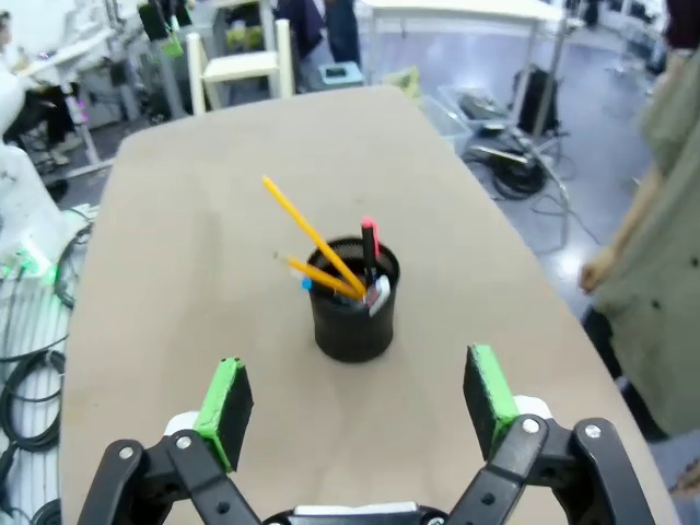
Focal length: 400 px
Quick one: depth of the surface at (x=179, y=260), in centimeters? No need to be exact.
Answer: Close to 47 cm.
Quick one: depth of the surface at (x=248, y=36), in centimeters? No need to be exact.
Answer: Close to 297 cm.
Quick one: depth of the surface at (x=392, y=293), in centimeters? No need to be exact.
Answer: Close to 33 cm.
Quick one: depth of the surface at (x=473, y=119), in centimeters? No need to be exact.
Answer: Close to 219 cm.
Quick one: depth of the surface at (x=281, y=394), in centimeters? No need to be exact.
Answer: Close to 36 cm.
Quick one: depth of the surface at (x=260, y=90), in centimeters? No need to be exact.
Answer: Close to 262 cm.
